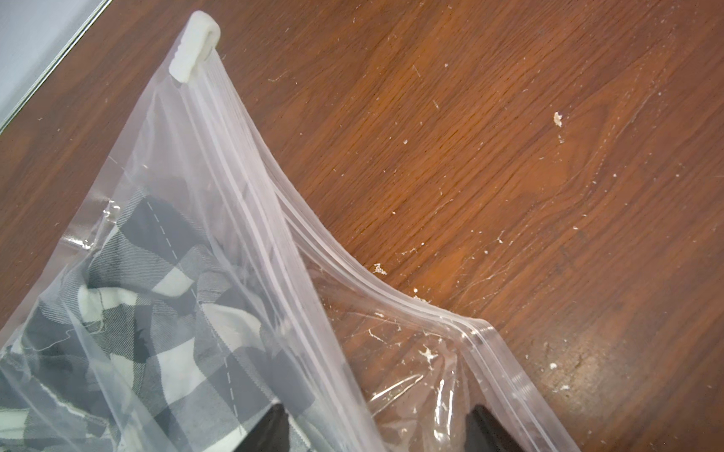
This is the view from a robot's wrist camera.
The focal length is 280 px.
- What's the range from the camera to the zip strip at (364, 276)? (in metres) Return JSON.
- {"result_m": 0.207}
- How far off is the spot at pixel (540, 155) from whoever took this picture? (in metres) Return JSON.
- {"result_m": 0.199}
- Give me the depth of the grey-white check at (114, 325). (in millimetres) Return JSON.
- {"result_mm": 220}
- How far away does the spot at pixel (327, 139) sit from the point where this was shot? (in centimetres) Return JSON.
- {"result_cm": 22.8}
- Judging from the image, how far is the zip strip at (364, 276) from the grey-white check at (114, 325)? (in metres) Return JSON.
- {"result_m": 0.194}
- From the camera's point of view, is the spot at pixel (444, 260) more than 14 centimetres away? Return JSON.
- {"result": true}
